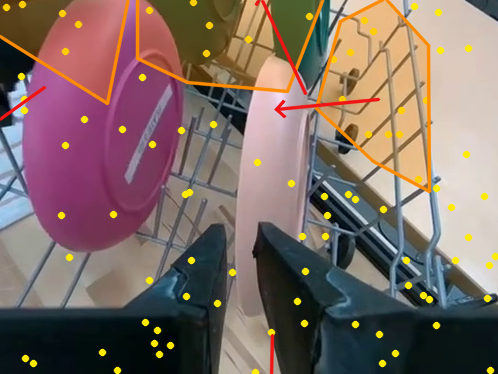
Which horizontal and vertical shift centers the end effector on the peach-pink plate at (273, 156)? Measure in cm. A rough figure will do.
Right 2 centimetres and up 1 centimetre.
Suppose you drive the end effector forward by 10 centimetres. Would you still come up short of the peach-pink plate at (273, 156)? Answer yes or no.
No.
